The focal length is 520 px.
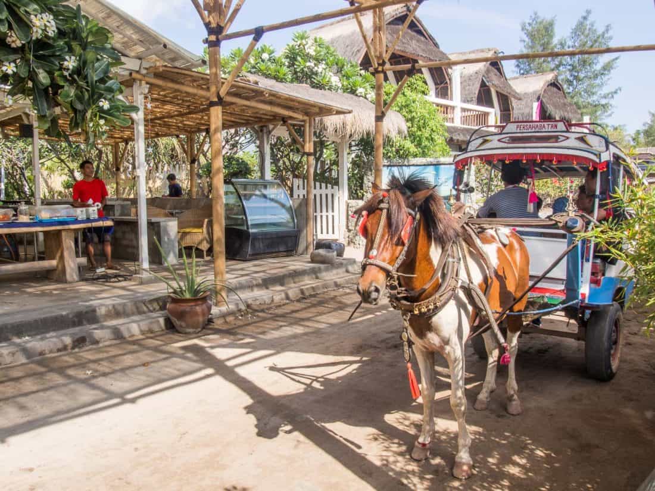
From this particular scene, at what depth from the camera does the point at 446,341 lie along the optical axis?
3459 millimetres

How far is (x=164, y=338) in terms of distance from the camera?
6.56 metres

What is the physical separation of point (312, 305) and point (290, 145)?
9.19 metres

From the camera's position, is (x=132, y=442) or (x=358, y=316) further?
(x=358, y=316)

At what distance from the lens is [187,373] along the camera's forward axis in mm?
5305

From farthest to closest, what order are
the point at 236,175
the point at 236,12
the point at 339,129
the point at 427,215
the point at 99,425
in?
the point at 236,175 → the point at 339,129 → the point at 236,12 → the point at 99,425 → the point at 427,215

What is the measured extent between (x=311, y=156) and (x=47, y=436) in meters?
8.66

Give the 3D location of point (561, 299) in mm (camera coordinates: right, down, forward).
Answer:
(2181, 506, 4809)

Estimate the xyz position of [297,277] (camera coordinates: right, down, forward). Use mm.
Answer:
(-563, 590, 9641)

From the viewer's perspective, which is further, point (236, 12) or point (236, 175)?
point (236, 175)

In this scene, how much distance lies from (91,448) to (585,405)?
4009 millimetres

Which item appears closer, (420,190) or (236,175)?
(420,190)

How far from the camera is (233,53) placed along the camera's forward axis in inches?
659

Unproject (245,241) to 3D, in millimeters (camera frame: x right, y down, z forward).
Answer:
(-1713, -87, 10703)

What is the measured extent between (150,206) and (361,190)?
676cm

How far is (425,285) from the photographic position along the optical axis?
332 cm

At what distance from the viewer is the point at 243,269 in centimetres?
972

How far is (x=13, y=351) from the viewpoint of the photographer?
5.52m

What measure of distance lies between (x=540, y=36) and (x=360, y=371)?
53.6m

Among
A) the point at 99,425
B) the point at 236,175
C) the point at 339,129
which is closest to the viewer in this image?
the point at 99,425

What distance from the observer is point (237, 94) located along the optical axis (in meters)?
9.85

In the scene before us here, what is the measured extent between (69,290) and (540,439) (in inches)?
270

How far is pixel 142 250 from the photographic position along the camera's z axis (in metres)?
8.52
